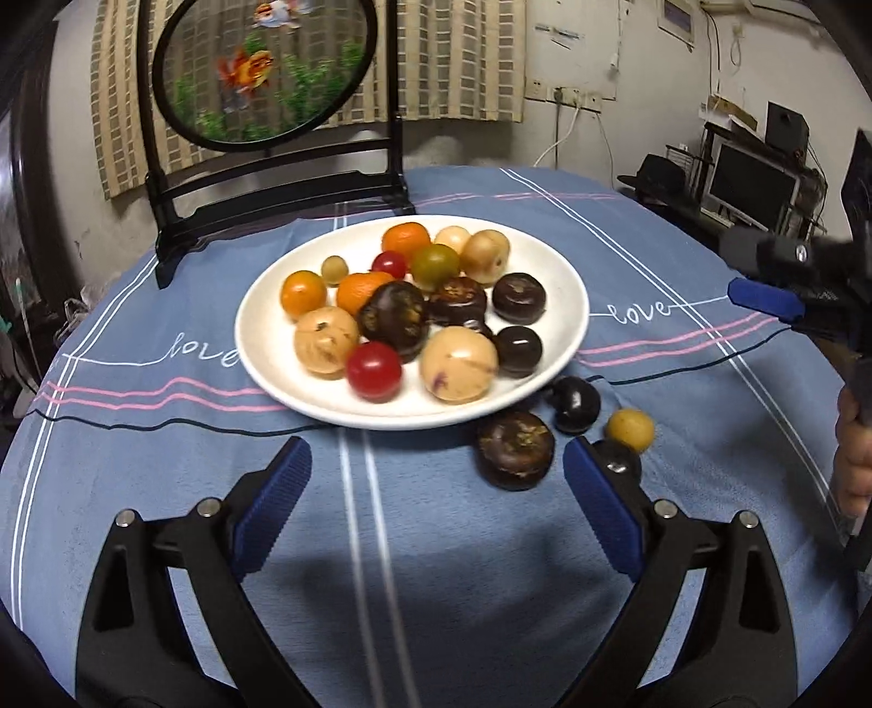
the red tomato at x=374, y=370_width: 3.0 centimeters
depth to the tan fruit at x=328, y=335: 18.7 centimeters
